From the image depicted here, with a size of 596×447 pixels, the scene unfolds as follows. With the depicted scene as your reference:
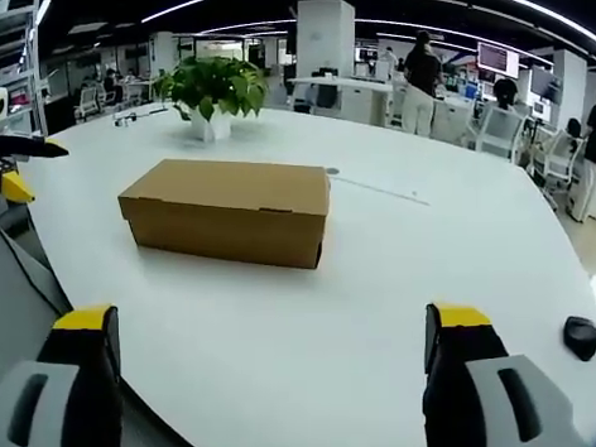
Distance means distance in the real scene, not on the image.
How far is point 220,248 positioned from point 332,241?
0.572 ft

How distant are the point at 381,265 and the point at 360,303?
83 millimetres

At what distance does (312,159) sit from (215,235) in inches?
17.02

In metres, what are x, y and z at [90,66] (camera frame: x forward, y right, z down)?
(3.971, -4.829, -3.574)

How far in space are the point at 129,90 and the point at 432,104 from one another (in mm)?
5892

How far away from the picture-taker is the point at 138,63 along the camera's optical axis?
4790mm

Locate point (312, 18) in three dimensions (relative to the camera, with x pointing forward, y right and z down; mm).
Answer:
(4359, 421, -4249)

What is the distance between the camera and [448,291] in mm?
332

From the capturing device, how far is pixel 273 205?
0.33 m

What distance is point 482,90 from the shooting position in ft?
7.52

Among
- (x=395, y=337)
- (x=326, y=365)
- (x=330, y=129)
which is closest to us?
(x=326, y=365)

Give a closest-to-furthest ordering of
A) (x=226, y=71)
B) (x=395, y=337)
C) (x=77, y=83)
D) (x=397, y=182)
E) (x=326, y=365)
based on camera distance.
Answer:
(x=326, y=365), (x=395, y=337), (x=397, y=182), (x=226, y=71), (x=77, y=83)

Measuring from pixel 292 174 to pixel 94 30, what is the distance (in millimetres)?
7142

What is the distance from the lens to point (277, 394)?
0.22m

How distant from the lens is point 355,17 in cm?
477.2

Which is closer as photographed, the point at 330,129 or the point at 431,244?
the point at 431,244

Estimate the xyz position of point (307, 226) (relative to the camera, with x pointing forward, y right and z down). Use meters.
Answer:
(0.326, 0.012, 0.004)

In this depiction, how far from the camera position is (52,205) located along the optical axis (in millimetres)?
447

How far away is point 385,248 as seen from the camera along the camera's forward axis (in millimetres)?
411

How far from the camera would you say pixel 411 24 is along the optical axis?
171.76 inches

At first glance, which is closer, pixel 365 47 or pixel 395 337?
pixel 395 337

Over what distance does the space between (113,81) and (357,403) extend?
6852mm

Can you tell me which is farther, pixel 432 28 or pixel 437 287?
pixel 432 28
